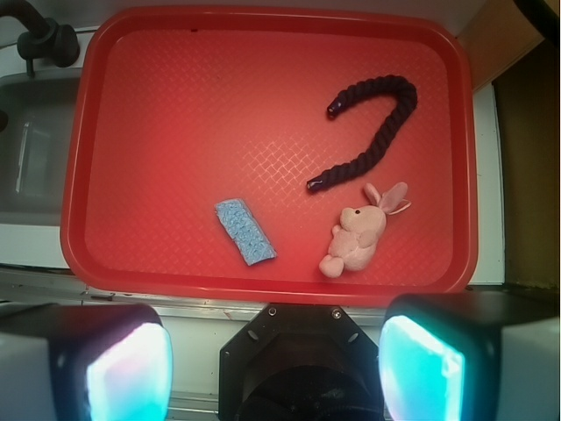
1. Depth to the point at pixel (526, 174), please. Roughly is fine.
27 centimetres from the camera.
2. What's the length of the vector from the point at pixel (526, 174) to the bunny at pixel (361, 231)? Roughly is fine.
Straight line: 19 centimetres.
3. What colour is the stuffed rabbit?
Light pink
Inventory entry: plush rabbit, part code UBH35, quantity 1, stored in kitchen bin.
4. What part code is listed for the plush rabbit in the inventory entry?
The part code listed is UBH35.
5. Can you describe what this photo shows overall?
A red tray holds a dark twisted rope, a pink plush rabbit and a speckled blue block. Part of a sink and faucet can be seen on the left. At the bottom edge are dark gripper parts with glowing, bluish pads.
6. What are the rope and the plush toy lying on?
A red plastic tray
